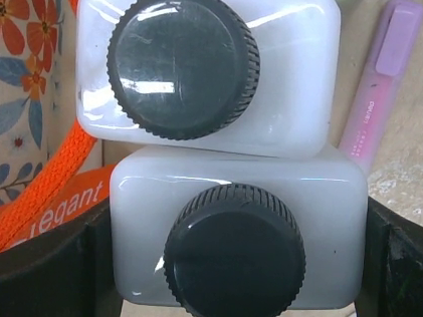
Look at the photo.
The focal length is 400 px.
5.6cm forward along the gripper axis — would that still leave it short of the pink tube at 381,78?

Yes

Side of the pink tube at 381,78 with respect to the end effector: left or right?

right

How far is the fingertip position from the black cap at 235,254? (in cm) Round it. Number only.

6

